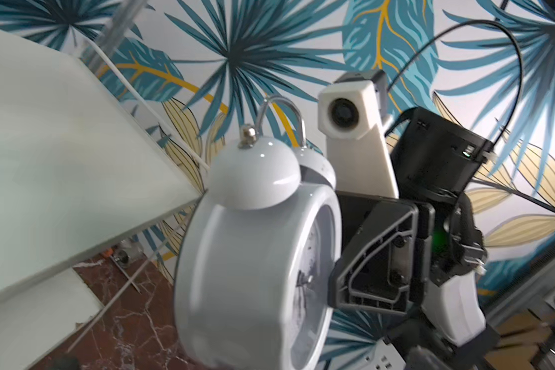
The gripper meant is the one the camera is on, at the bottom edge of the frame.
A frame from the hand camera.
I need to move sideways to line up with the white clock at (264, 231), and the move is 0.3 in right.
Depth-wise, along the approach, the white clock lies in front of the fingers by 1.6 in.
